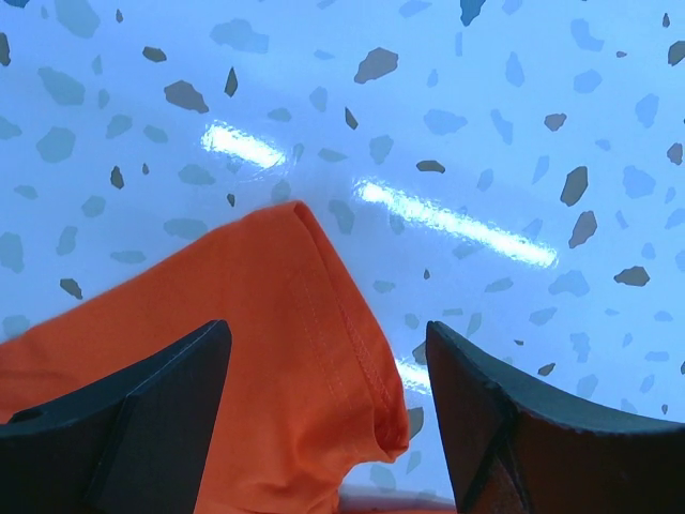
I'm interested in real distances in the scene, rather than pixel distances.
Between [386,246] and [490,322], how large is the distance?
7.0 centimetres

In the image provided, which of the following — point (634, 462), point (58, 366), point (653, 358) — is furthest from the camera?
point (653, 358)

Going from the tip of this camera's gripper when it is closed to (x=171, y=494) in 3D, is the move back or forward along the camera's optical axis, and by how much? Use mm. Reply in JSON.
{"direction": "back", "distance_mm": 50}

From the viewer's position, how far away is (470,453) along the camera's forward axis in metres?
0.098

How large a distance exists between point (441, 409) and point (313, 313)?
0.101 metres

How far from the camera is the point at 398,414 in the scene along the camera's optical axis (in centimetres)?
22.1

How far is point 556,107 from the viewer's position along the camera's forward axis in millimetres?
202

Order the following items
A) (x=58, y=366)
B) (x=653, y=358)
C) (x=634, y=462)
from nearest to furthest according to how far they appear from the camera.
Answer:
(x=634, y=462) < (x=58, y=366) < (x=653, y=358)

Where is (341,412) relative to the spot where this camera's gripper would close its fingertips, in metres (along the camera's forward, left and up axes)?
(0.073, -0.004, -0.057)

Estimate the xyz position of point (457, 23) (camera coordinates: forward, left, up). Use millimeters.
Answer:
(193, -50, 111)

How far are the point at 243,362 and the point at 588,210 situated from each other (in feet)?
0.637

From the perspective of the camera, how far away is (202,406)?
0.120 metres

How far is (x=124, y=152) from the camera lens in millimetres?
195

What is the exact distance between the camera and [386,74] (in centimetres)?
19.5

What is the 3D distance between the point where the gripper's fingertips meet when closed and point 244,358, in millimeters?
86

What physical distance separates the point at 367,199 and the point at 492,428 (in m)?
0.139

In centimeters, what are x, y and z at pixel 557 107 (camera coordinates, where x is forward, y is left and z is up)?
(20.2, -10.2, 7.5)

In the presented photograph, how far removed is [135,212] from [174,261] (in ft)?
0.098

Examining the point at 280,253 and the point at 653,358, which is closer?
the point at 280,253

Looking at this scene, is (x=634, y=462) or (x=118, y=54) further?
(x=118, y=54)

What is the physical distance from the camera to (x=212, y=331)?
0.428ft

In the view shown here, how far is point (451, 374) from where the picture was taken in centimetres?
11.5

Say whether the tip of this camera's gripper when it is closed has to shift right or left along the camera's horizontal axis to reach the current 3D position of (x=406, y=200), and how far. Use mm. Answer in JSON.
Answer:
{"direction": "right", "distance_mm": 36}

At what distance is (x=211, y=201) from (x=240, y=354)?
0.259 ft

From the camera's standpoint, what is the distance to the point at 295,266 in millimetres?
207

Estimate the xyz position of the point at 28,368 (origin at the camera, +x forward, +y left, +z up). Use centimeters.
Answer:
(21.0, 16.4, -5.5)
